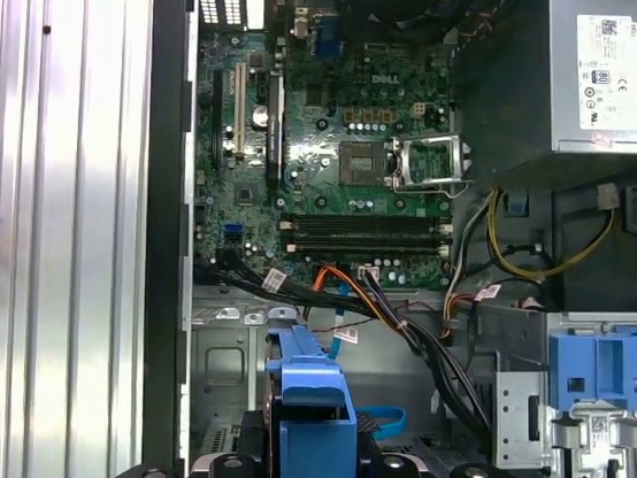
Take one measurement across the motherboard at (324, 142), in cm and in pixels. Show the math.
Real span ≈ 22.6 cm
Edges: (319, 264), (330, 13)
Span in pixels = √((330 − 319)² + (264 − 13)²) = 251 px
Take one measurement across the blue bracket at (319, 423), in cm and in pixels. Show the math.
Real span ≈ 2.0 cm
Edges: (279, 428), (356, 420)
Span in pixels = √((356 − 279)² + (428 − 420)²) = 77 px
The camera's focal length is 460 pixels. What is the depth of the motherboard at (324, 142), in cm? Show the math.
Distance = focal length × real span ÷ span in pixels = 460 × 22.6 ÷ 251 = 41.4 cm
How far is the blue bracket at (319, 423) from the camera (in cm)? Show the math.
Distance = focal length × real span ÷ span in pixels = 460 × 2.0 ÷ 77 = 11.9 cm
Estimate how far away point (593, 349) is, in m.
0.281
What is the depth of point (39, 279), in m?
0.441
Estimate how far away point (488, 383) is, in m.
0.383
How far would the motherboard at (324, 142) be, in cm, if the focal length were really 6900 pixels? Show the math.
Distance = focal length × real span ÷ span in pixels = 6900 × 22.6 ÷ 251 = 621.3 cm
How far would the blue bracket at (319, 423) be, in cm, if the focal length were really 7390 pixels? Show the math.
Distance = focal length × real span ÷ span in pixels = 7390 × 2.0 ÷ 77 = 191.9 cm
